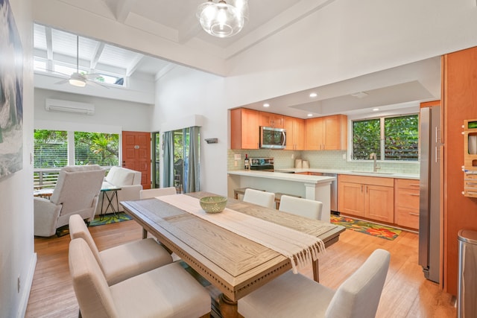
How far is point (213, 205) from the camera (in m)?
1.853
